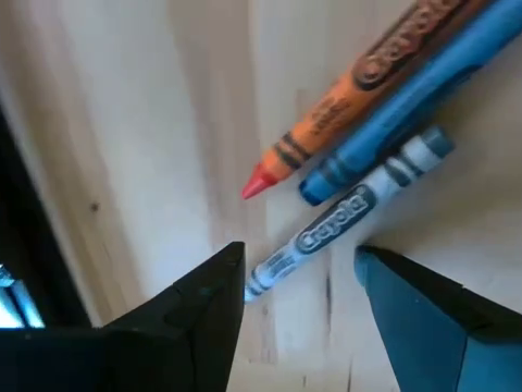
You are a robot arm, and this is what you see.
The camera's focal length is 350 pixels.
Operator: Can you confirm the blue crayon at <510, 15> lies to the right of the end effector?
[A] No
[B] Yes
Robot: [B] Yes
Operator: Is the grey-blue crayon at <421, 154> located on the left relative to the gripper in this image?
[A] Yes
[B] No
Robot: [B] No
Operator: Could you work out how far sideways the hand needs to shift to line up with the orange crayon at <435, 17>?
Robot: 2.0 cm to the right
